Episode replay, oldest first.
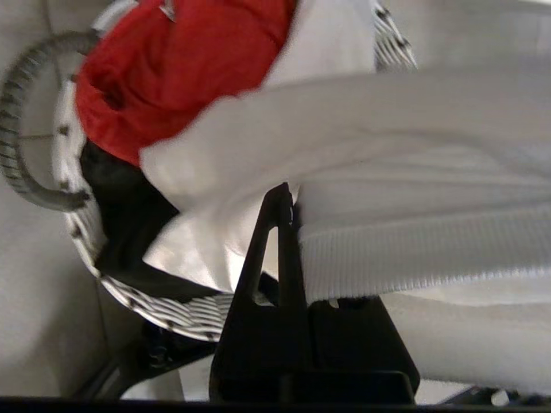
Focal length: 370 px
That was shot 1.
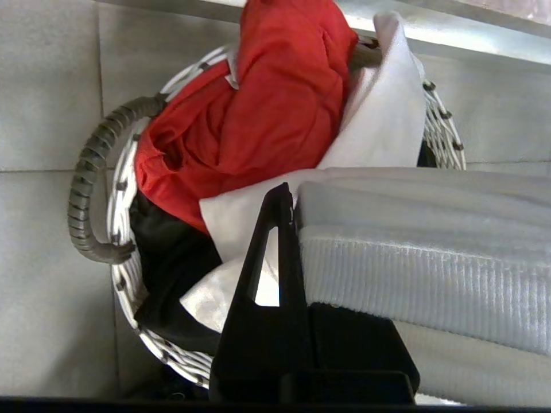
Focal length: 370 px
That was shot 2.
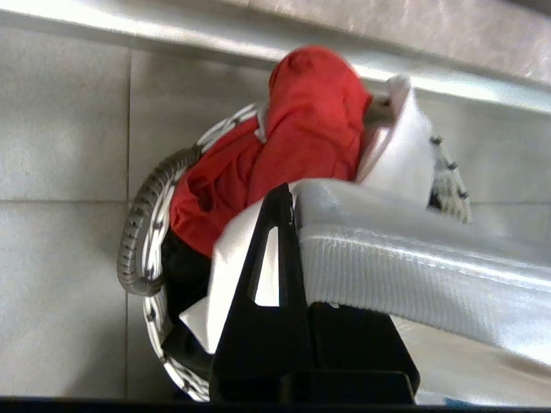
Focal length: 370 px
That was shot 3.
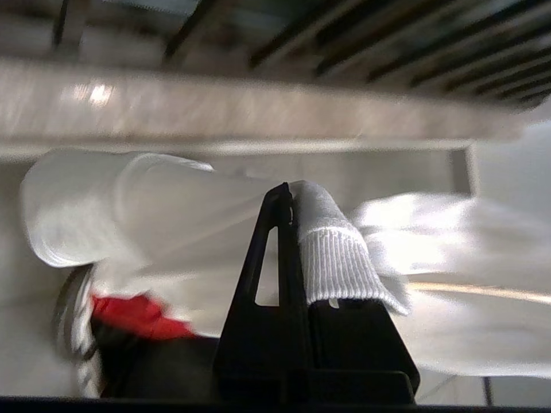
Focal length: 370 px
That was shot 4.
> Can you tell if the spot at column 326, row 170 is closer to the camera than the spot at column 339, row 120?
no
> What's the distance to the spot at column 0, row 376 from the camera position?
around 62.6 centimetres
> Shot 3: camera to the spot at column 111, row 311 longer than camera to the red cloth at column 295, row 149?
yes
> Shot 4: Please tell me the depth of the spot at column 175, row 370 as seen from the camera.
around 46.4 centimetres
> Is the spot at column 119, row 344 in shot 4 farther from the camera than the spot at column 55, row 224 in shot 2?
no
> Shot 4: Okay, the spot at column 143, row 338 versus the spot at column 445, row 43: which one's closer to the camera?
the spot at column 143, row 338
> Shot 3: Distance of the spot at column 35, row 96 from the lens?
around 52.8 centimetres
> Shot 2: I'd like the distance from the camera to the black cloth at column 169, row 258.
around 32.7 centimetres
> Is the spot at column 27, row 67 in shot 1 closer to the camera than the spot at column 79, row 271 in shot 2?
yes
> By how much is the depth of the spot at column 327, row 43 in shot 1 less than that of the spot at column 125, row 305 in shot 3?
33.9 centimetres
